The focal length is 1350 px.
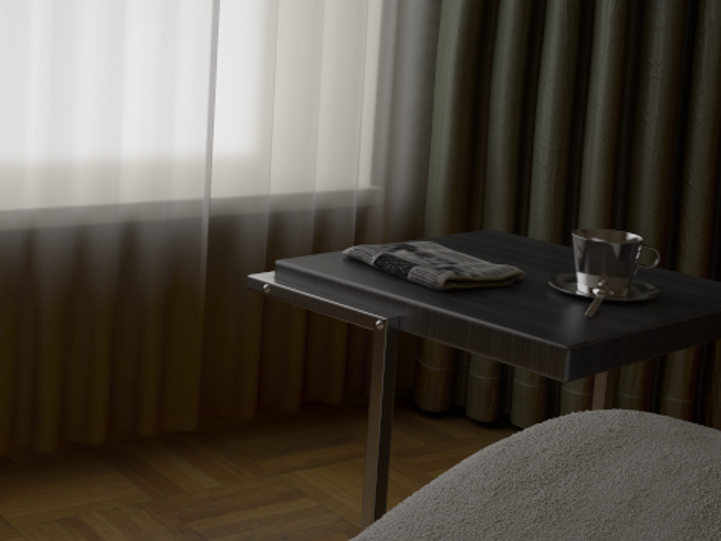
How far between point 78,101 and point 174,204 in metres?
0.28

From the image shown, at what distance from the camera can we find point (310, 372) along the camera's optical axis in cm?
285

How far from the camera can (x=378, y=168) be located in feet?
9.28

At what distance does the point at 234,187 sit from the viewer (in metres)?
2.64

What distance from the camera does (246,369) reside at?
270 cm

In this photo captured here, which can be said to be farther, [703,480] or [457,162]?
[457,162]

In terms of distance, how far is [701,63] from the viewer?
8.79ft

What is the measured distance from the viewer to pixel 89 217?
245cm

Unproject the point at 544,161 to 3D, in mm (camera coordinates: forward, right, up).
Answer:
(2747, 372, 223)

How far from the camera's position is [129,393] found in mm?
2591

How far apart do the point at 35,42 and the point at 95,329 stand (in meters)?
0.54

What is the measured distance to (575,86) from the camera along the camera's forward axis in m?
2.73

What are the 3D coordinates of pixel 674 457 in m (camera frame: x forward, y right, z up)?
(1.30, 0.29, -0.17)

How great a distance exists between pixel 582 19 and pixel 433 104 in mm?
361

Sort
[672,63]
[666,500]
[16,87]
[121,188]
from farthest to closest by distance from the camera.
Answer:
[672,63] → [121,188] → [16,87] → [666,500]

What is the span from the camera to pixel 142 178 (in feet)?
8.20

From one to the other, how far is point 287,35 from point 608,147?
0.67 meters

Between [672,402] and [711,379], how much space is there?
0.10 meters

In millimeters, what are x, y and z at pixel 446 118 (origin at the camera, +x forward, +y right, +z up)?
(2788, 178, 315)

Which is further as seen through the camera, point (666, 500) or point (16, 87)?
point (16, 87)

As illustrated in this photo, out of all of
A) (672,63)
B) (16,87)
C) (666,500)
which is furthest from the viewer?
(672,63)

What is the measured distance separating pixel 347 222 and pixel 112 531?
82cm

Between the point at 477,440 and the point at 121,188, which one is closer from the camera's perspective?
the point at 121,188
